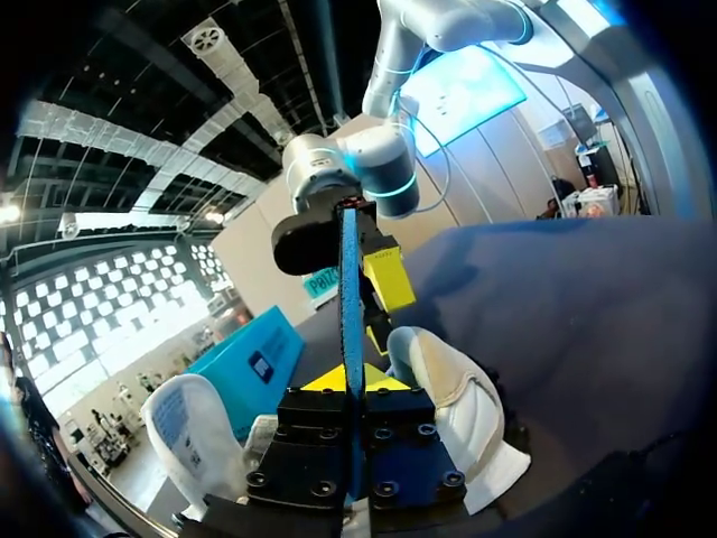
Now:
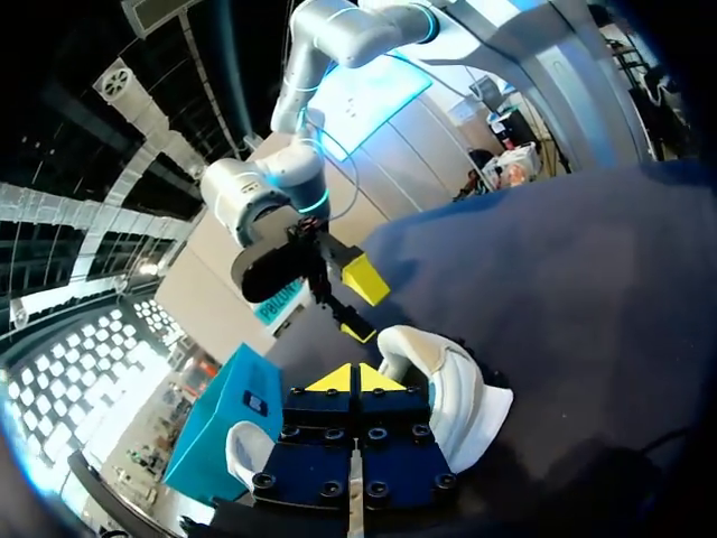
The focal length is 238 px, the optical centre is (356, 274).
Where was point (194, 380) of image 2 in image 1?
[227, 329]
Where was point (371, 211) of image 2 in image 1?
[445, 213]
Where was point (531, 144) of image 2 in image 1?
[614, 186]
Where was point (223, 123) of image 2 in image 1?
[314, 97]
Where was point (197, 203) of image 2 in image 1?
[277, 167]
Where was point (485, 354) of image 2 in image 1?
[518, 400]
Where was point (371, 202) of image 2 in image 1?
[447, 205]
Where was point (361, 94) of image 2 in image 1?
[454, 94]
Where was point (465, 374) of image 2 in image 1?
[483, 419]
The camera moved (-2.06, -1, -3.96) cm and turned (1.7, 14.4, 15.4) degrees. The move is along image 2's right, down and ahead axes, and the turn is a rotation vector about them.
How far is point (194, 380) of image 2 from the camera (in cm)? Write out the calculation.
Same point in image 1: (227, 329)
Lens distortion: too large to triangulate
Estimated depth ≈ 307.1 cm
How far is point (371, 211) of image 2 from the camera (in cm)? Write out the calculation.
Same point in image 1: (445, 213)
Lens distortion: small
Corrected for the turn = (445, 213) rotated by (-1.7, -14.4, -15.4) degrees = (365, 211)
Disparity in x = 365 - 371 = -6 px, too small to triangulate
Estimated depth ≈ 215.6 cm
